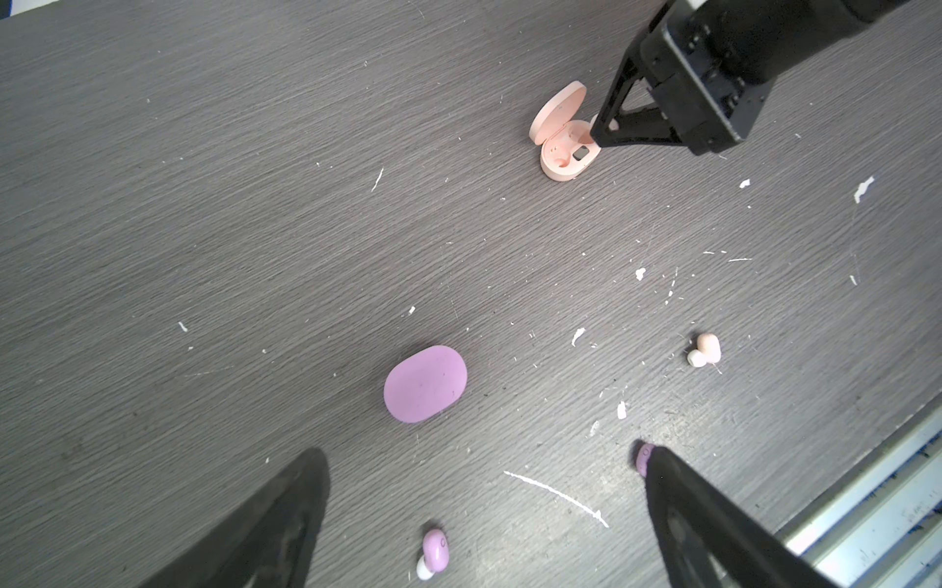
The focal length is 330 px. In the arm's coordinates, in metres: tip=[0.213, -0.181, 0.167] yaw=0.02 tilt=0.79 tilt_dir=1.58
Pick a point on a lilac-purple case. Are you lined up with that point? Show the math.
Lilac-purple case: at (427, 380)
Going straight down, the gripper lands at: (476, 427)
Offset right in the image ≈ -0.034 m
Offset up in the image ≈ 0.030 m
Image right, in the arm's axes = (cos(yaw), sin(yaw)) = (cos(0.02), sin(0.02)) = (1.000, 0.020)
Image up, in the arm's axes = (-sin(yaw), cos(yaw)) = (-0.020, 1.000)
Move = offset right · image right + offset up · image up = -0.034 · (1.000, 0.020) + 0.030 · (-0.020, 1.000) = (-0.035, 0.029) m
New position = tip + move = (0.213, -0.181) + (-0.035, 0.029) = (0.178, -0.152) m
Length of the move = √((-0.035)² + 0.029²) = 0.045 m
Lined up (within 0.02 m)? 0.045 ≥ 0.02, so no
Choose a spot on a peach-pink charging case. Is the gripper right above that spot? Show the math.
Peach-pink charging case: at (570, 150)
Going straight down, the gripper lands at: (476, 427)
Offset right in the image ≈ 0.081 m
Offset up in the image ≈ 0.211 m
Image right, in the arm's axes = (cos(yaw), sin(yaw)) = (cos(0.02), sin(0.02)) = (1.000, 0.020)
Image up, in the arm's axes = (-sin(yaw), cos(yaw)) = (-0.020, 1.000)
Move = offset right · image right + offset up · image up = 0.081 · (1.000, 0.020) + 0.211 · (-0.020, 1.000) = (0.077, 0.213) m
New position = tip + move = (0.213, -0.181) + (0.077, 0.213) = (0.290, 0.032) m
Length of the move = √(0.077² + 0.213²) = 0.226 m
Lined up (within 0.02 m)? 0.226 ≥ 0.02, so no
